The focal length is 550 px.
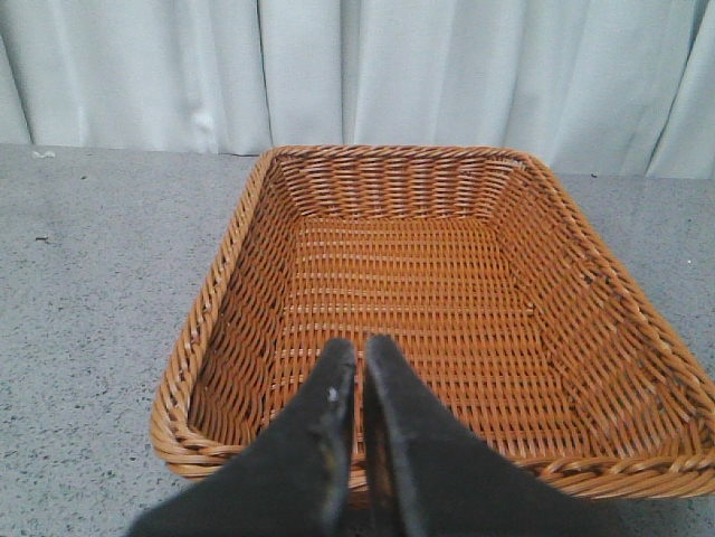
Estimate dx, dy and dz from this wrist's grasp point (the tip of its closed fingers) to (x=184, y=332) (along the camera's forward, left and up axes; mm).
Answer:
(149, 83, -9)

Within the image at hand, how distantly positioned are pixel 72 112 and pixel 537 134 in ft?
1.716

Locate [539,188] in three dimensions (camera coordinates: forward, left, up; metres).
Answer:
(0.435, -0.142, 0.045)

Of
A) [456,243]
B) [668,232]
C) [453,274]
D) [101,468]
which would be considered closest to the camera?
[101,468]

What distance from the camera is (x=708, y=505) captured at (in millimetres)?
270

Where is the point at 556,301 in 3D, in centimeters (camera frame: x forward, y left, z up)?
(35.6, -12.8, -3.6)

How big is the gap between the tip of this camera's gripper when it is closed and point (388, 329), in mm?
242

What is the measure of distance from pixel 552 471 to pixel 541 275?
195 mm

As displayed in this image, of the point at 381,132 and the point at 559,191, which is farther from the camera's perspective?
the point at 381,132

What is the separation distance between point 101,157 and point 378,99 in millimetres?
312

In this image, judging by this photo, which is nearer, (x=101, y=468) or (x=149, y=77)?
(x=101, y=468)

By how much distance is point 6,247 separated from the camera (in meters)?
0.447

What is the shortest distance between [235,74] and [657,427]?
491 millimetres

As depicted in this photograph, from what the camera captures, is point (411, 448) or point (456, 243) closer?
point (411, 448)

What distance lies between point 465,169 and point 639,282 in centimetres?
16.7

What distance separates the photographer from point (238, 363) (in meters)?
0.291

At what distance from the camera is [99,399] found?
31.4 cm

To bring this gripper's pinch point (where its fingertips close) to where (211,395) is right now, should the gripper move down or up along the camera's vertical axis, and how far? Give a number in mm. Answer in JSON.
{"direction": "down", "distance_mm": 35}

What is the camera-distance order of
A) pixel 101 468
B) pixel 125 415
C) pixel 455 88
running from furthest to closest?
pixel 455 88 → pixel 125 415 → pixel 101 468

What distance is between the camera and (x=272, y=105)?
59.8 cm

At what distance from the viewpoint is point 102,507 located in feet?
0.849

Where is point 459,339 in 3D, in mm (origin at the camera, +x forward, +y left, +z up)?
(351, -65, -59)

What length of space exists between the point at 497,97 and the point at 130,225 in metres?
0.393

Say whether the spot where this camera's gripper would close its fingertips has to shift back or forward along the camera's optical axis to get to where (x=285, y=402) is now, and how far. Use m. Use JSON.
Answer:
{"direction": "forward", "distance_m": 0.186}

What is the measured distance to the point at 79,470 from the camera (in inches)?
10.83

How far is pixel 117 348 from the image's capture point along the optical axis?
1.149 feet

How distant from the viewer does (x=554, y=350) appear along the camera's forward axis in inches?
13.28
